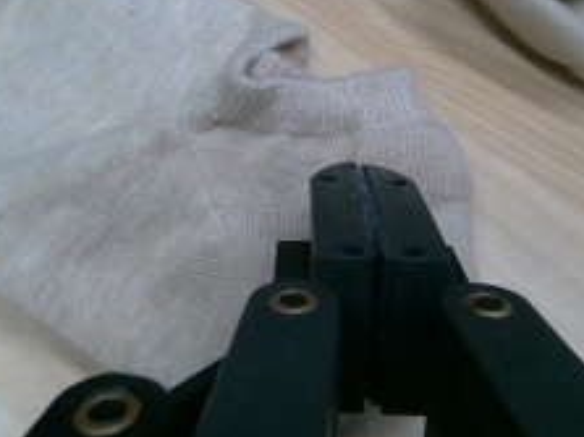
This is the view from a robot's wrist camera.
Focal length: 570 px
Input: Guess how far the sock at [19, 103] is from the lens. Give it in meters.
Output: 0.104 meters
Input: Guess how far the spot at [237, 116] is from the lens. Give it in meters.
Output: 0.106 meters
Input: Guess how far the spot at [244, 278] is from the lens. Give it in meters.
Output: 0.093 meters
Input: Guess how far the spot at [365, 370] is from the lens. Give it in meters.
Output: 0.079 meters
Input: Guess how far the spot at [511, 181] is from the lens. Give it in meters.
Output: 0.123 meters
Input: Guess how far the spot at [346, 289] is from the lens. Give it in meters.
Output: 0.075 meters
